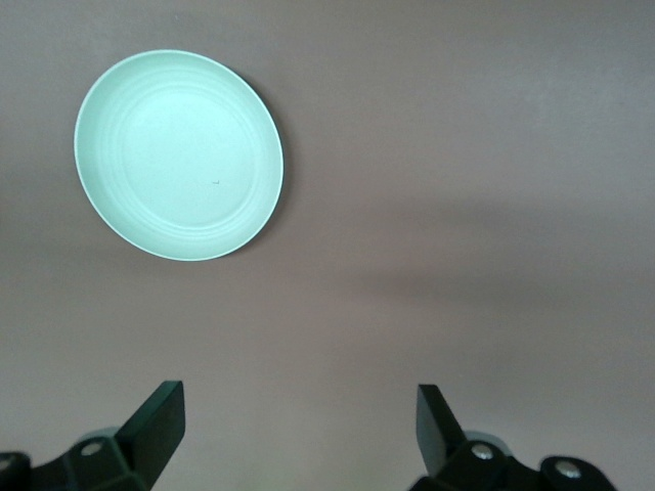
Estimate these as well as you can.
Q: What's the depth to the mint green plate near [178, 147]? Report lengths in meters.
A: 0.447
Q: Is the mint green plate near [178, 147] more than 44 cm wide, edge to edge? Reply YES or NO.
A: NO
